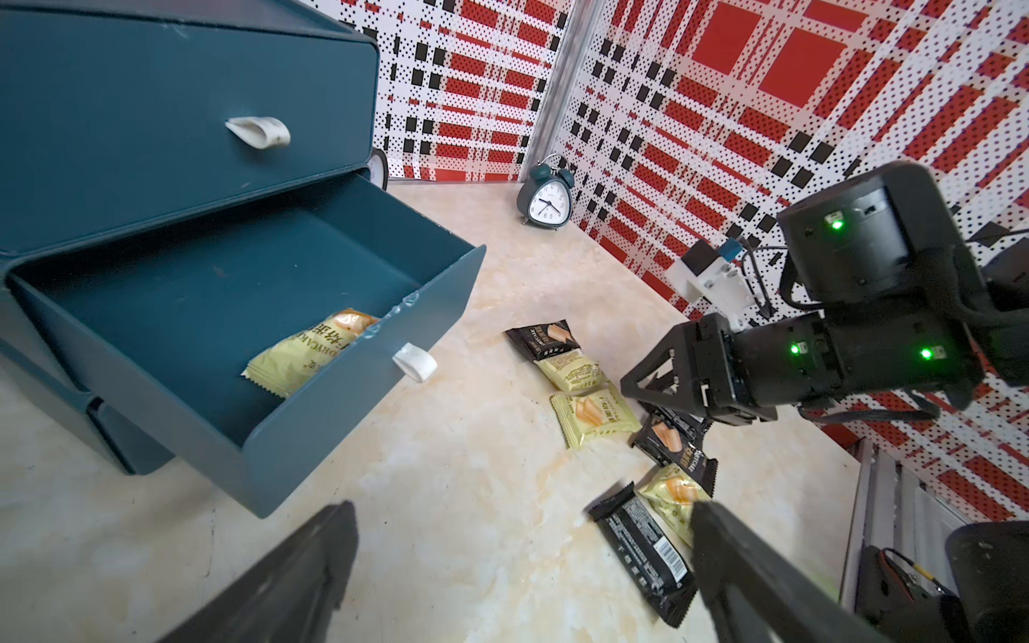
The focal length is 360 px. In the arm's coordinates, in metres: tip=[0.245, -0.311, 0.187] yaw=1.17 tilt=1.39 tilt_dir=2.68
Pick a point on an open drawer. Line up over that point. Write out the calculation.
Open drawer: pixel (357, 401)
Going straight down, the gripper lands: below the image
Error right in the image ≈ -0.065 m
Error up in the image ≈ 0.082 m
Image right, in the arm's axes = (cos(yaw), sin(yaw)) = (cos(1.17), sin(1.17)) = (0.390, 0.921)
Image up, in the arm's axes = (-sin(yaw), cos(yaw)) = (-0.921, 0.390)
Move = error right × image right + error up × image up = -0.065 × (0.390, 0.921) + 0.082 × (-0.921, 0.390) = (-0.101, -0.028) m
Goal = tip + move = (0.245, -0.311) + (-0.101, -0.028) = (0.144, -0.339) m
Length of the move = √((-0.101)² + (-0.028)²) = 0.105 m
Lined up before moving (within 0.02 m)? 0.105 ≥ 0.02, so no
